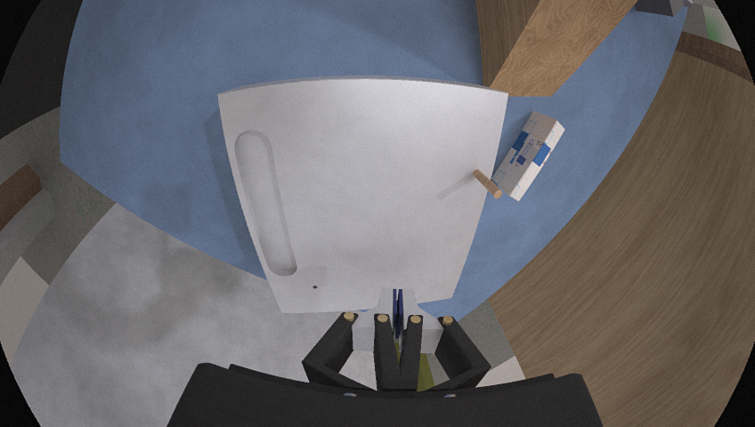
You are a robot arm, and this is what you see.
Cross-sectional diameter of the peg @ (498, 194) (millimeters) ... 6
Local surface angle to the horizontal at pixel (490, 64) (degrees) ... 90
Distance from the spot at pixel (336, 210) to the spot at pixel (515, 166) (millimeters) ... 147
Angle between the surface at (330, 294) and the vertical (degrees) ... 90
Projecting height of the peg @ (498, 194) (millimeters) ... 28
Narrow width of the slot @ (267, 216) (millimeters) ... 24
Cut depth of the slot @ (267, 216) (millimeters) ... 6
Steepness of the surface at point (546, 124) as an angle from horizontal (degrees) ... 90
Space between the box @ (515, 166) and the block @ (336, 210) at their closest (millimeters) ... 30
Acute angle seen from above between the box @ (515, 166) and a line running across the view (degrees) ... 64
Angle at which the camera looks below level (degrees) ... 55
